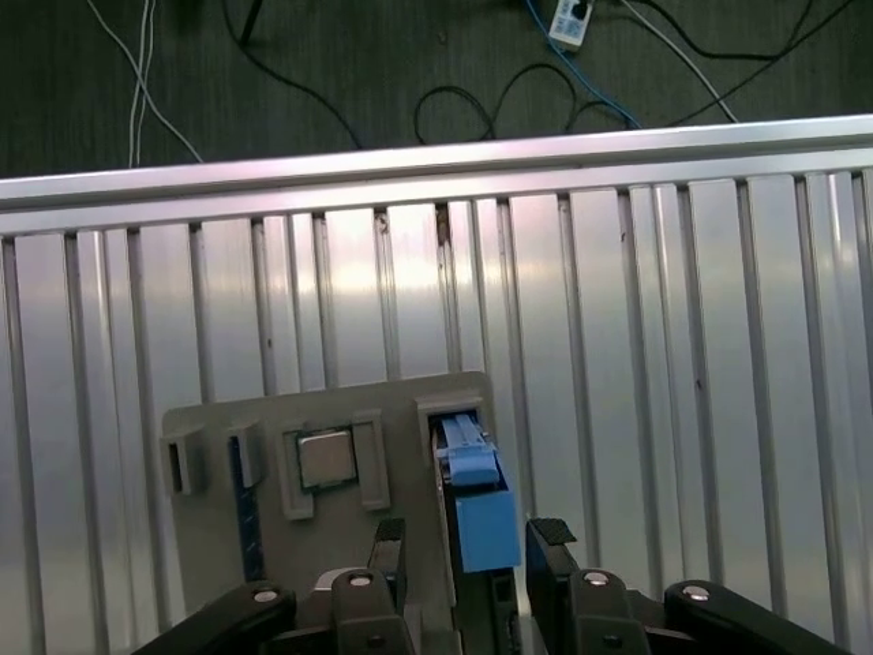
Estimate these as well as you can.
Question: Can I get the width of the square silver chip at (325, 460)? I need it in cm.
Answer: My estimate is 3.2 cm.

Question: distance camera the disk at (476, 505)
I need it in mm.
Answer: Its depth is about 189 mm.

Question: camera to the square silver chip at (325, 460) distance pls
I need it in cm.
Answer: I'd say 32.9 cm.

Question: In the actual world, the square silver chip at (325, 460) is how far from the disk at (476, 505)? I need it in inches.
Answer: Around 6.4 in.

